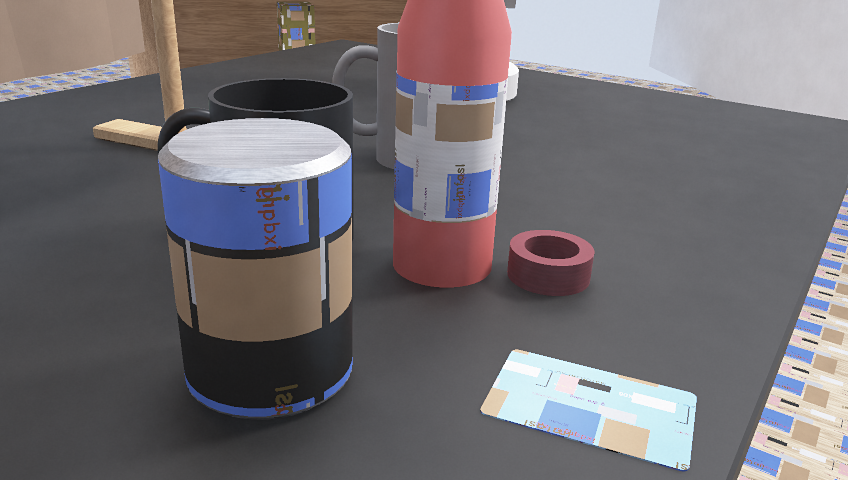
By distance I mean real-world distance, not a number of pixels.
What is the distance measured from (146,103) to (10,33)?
310 mm

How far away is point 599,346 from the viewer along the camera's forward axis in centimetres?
35.8

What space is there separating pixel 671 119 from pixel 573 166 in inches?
8.52

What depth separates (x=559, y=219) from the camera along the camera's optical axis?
1.656 feet

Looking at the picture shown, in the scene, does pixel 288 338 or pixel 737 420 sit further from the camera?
pixel 737 420

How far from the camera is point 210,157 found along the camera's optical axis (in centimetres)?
26.2

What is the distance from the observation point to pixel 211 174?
0.252m

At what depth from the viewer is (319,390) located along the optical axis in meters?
0.300

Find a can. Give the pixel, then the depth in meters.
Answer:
(261,263), 0.264 meters

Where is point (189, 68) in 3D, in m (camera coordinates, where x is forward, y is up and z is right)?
(0.906, 0.217, -0.296)

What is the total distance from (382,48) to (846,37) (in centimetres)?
342.2

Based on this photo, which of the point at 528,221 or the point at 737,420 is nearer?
the point at 737,420

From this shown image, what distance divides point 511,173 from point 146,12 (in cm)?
117.8

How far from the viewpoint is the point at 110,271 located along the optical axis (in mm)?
411

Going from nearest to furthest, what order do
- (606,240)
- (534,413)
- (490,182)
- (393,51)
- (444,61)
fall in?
(534,413), (444,61), (490,182), (606,240), (393,51)

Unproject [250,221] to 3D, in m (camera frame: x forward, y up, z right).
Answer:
(0.256, 0.007, -0.062)

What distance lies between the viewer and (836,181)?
0.601m

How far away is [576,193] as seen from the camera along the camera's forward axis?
1.814 ft
